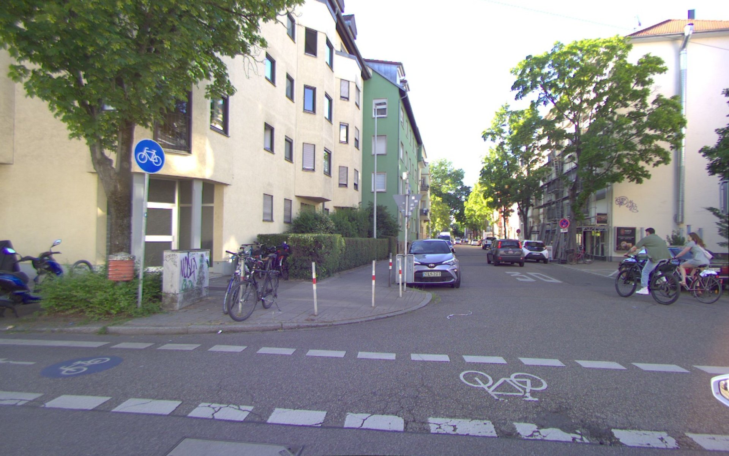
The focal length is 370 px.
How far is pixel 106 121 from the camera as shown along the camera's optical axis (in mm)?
6629

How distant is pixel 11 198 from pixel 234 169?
19.5 ft

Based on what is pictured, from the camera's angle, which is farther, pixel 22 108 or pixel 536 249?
pixel 536 249

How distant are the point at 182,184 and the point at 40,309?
238 inches

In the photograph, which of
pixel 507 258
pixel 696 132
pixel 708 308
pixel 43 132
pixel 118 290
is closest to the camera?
pixel 118 290

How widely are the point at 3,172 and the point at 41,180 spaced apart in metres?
1.22

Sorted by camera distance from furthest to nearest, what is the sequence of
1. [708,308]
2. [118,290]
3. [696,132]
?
[696,132], [708,308], [118,290]

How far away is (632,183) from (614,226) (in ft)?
9.92

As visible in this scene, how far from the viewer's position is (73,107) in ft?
20.0

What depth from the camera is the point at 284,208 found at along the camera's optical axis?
17.0m

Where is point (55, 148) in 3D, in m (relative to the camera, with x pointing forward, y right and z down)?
(10.23, -8.52, -2.16)

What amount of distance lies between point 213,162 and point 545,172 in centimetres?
3987

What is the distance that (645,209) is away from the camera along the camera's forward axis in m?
25.0

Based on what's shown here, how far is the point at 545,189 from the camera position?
39.3m

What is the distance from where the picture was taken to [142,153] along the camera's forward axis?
263 inches

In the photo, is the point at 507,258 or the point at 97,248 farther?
the point at 507,258

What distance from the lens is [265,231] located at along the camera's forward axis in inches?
594

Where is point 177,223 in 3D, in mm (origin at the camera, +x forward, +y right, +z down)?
(12547, -6377, -225)

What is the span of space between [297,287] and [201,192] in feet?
17.1

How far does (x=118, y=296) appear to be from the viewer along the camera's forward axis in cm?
636

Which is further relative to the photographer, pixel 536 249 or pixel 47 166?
pixel 536 249

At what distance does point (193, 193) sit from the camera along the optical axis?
36.1 ft

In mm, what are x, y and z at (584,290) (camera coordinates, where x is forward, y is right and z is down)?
(10736, 6224, 1643)
